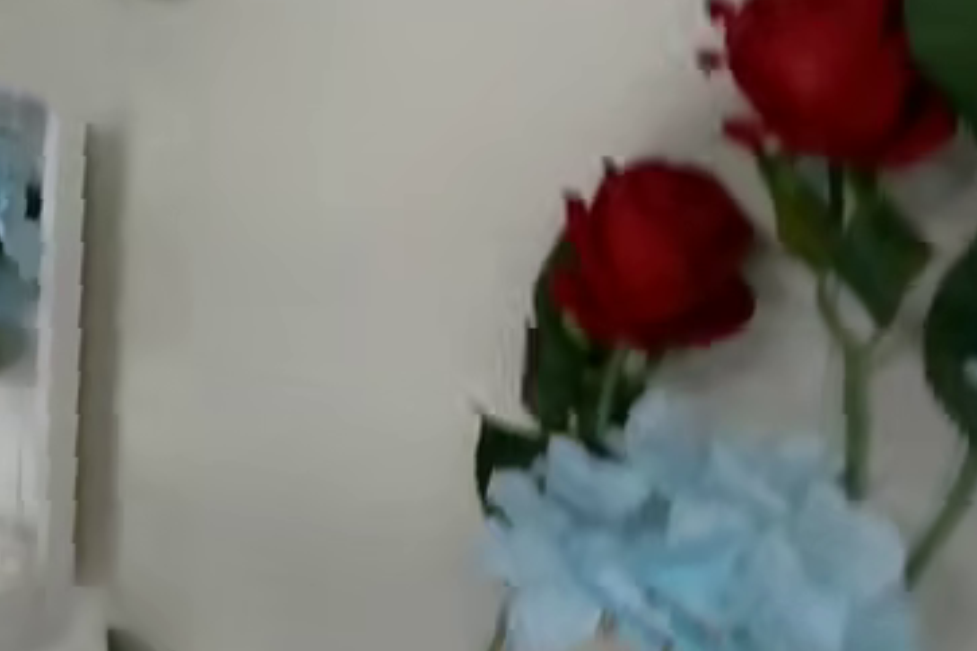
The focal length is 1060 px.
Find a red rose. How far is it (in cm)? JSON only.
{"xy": [649, 256], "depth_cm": 39.4}
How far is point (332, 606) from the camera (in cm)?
58.1
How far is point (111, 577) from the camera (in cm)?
68.3
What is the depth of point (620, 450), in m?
0.459
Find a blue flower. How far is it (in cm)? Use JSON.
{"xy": [763, 579], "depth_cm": 34.7}
